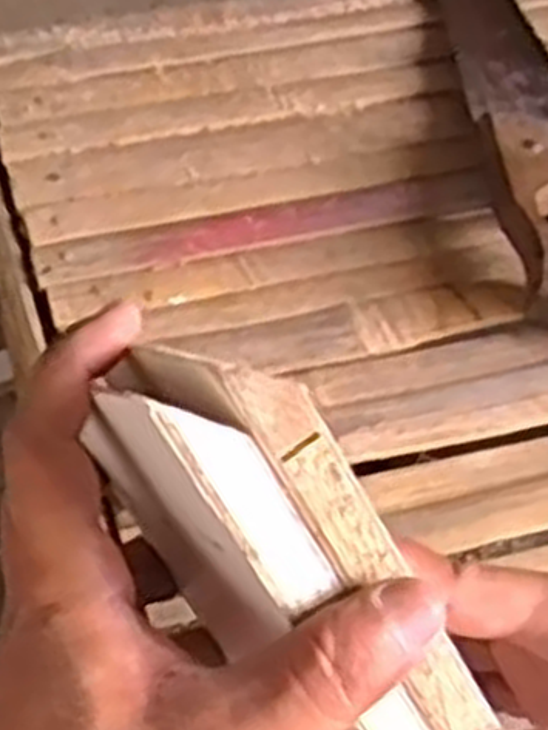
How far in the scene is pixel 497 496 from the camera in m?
0.469

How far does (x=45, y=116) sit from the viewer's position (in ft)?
1.900

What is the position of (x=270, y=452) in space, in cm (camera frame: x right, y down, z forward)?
(-0.1, 1.9, 26.2)

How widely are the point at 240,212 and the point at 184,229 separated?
26 millimetres

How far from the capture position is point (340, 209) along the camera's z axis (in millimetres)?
560

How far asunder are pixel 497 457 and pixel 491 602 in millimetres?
163

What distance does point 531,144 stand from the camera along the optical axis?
21.75 inches

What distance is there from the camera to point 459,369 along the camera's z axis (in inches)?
19.95

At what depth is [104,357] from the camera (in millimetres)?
296

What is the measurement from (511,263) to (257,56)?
168mm

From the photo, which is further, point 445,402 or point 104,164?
point 104,164

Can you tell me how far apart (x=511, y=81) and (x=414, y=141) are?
55 millimetres

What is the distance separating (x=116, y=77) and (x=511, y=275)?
21.2 cm

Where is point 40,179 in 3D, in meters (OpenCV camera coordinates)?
(-0.104, -0.082, 0.557)

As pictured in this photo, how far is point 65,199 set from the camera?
1.813ft

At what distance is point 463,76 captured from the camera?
1.979ft

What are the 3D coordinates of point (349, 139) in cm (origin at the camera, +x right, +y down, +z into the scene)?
(3.5, -10.3, 58.6)

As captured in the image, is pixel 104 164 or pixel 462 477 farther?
pixel 104 164

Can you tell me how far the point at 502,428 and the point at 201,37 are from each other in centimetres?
25.8

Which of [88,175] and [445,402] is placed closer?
[445,402]

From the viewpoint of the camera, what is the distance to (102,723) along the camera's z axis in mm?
258
